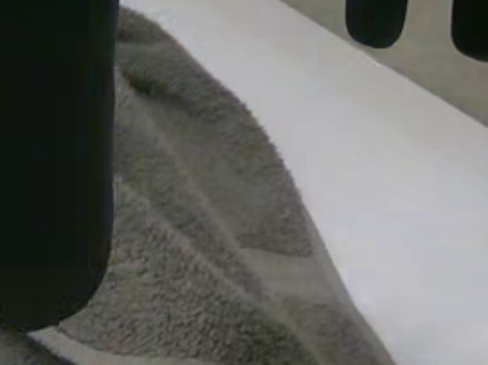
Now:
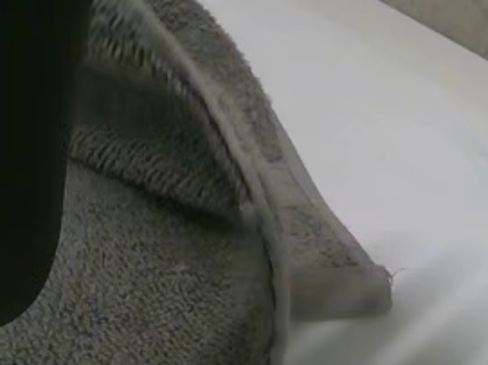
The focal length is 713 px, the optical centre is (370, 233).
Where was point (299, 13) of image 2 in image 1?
[322, 87]
